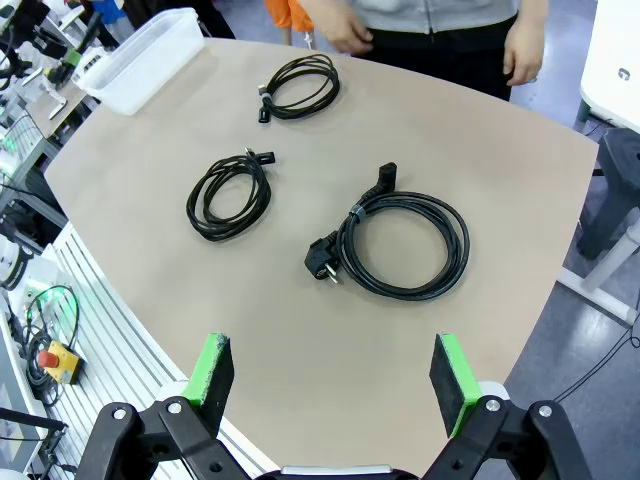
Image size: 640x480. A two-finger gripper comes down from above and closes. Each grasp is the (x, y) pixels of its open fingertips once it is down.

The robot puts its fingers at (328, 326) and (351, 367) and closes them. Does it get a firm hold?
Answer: No

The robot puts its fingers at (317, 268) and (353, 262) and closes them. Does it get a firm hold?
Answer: No

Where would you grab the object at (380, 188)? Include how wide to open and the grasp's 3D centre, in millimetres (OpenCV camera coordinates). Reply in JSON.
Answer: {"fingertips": [[303, 272], [368, 257]], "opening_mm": 83, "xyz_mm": [17, 23, 440]}

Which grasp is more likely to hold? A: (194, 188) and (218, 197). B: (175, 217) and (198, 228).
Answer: A

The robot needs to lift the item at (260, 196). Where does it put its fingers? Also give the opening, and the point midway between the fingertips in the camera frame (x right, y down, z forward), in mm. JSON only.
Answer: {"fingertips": [[191, 232], [217, 209]], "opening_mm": 54, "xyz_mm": [-181, -40, 538]}

